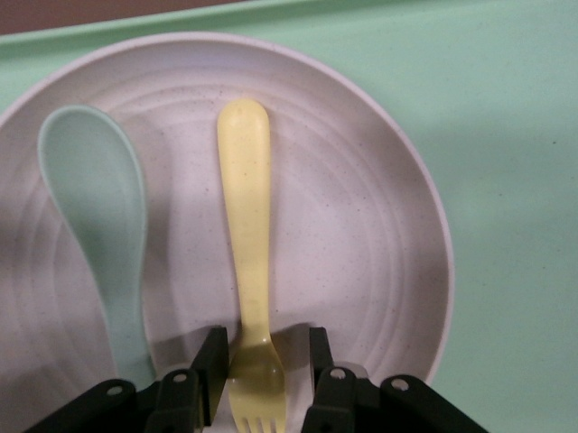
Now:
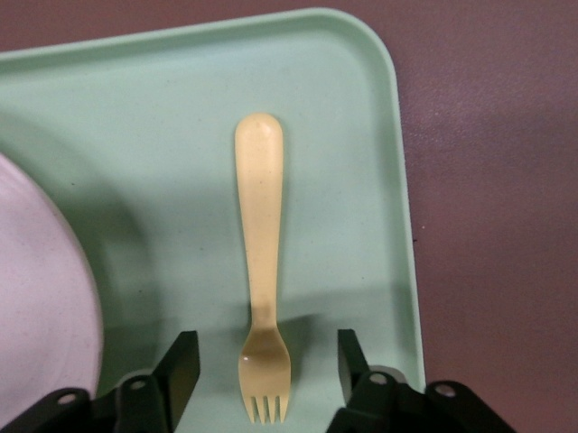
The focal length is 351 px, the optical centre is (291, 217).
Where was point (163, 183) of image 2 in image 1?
[475, 128]
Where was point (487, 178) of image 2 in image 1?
out of view
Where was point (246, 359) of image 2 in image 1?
moved
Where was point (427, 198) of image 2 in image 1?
out of view
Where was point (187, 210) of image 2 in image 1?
[495, 155]
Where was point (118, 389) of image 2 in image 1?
on the gripper
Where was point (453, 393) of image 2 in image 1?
on the gripper
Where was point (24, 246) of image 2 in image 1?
[336, 195]
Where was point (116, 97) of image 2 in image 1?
[434, 41]
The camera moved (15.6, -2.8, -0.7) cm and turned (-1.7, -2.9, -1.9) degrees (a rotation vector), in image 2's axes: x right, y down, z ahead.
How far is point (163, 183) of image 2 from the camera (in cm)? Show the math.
Match in image 1: (475, 128)
Lens distortion: small
Corrected for the turn = (475, 128) rotated by (1.7, 2.9, 1.9) degrees = (503, 121)
Parallax in x = 503 - 163 = 340 px
Pixels from centre = 503 - 291 = 212 px
Depth = (focal length * move right - pixels from centre * move ahead) / parallax = (351 * 15.6 - 212 * (-0.7)) / 340 = (5475.6 - (-148.4)) / 340 = 5624 / 340 = 16.5 cm
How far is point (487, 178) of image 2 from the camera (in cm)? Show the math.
Match in image 1: out of view, so can't triangulate
Estimated depth ≈ 17.0 cm
